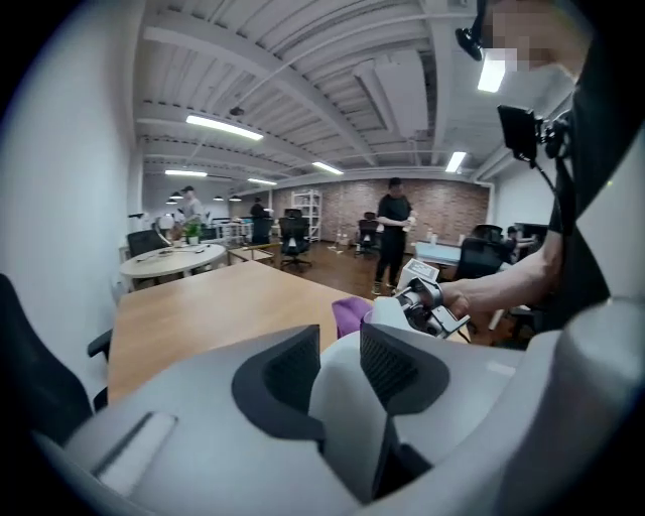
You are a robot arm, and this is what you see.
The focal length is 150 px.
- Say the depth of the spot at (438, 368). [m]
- About 0.05 m.
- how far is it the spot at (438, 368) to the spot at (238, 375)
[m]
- Somewhere around 0.10 m.
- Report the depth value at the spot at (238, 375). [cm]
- That's 6 cm.
